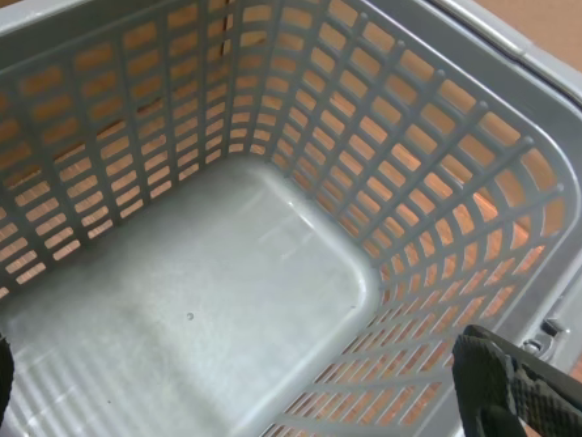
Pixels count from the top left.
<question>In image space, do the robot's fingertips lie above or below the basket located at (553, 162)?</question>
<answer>In the shot, the robot's fingertips are below the basket located at (553, 162).</answer>
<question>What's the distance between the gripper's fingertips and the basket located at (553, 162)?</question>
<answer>Estimated at 9.6 inches.</answer>
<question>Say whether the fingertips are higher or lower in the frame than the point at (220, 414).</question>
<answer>The fingertips are higher in the frame.</answer>
